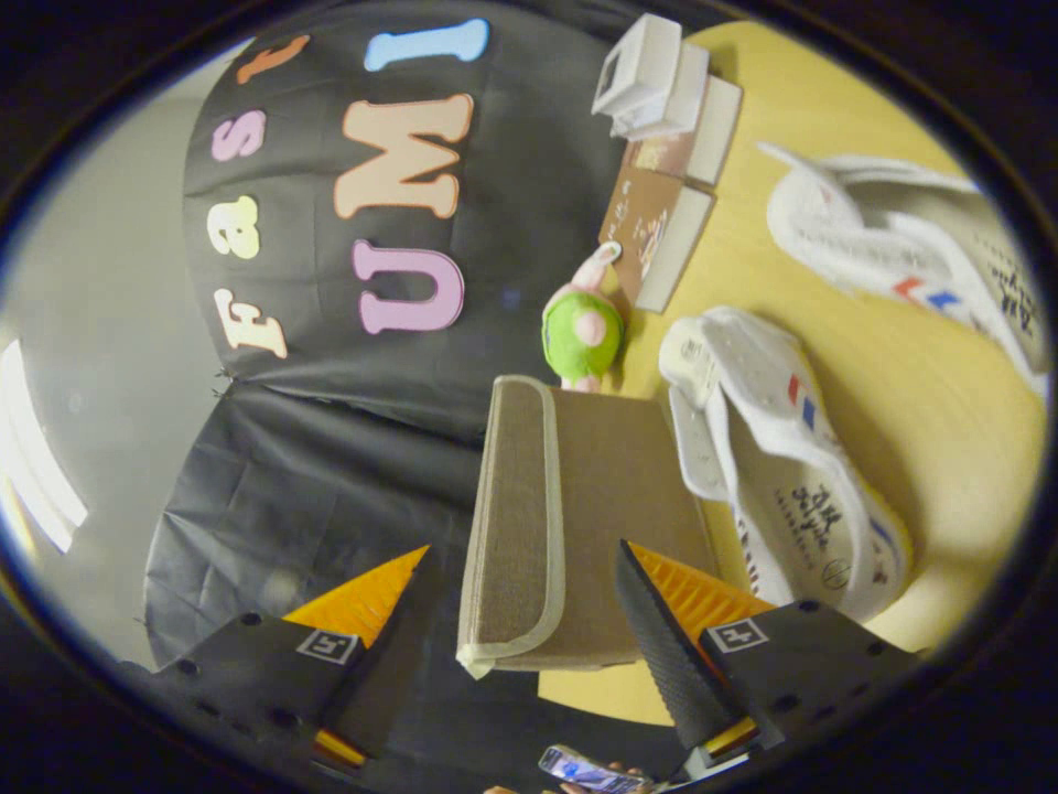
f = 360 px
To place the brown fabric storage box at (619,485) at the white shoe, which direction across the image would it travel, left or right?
right
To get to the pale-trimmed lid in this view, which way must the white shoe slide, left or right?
left
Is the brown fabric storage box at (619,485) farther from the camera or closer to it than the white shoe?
farther
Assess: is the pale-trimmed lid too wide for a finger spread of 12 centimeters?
no
